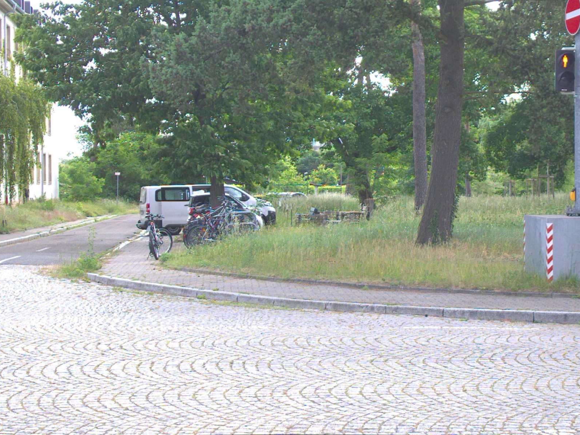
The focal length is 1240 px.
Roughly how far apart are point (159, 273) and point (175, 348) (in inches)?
424

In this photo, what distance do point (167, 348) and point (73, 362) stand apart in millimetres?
1322

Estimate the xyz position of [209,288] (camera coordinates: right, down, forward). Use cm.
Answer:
(-125, 108, 1926)

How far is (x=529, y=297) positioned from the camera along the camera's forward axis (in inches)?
675

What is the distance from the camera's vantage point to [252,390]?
9.60 metres

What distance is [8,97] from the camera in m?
47.1

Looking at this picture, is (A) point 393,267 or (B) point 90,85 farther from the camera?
(B) point 90,85

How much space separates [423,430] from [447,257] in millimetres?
15072

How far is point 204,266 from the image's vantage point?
22721 mm

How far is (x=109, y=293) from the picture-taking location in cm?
1948

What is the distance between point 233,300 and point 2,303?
3352 millimetres

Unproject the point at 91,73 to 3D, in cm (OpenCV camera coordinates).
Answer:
(-585, -420, 3654)

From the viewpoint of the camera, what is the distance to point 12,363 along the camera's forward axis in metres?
10.8

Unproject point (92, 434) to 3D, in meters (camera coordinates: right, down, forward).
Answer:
(-1.25, 1.36, 7.89)

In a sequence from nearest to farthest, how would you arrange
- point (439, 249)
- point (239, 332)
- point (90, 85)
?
point (239, 332) < point (439, 249) < point (90, 85)

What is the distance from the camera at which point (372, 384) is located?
383 inches

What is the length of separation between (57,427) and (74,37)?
3009 centimetres

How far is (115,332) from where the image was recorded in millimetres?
13454

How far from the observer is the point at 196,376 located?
10.1 metres

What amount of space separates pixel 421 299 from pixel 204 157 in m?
21.5

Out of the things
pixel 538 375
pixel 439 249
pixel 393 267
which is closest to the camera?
pixel 538 375

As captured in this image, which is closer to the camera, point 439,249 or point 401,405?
point 401,405

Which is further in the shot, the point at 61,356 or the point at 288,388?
the point at 61,356
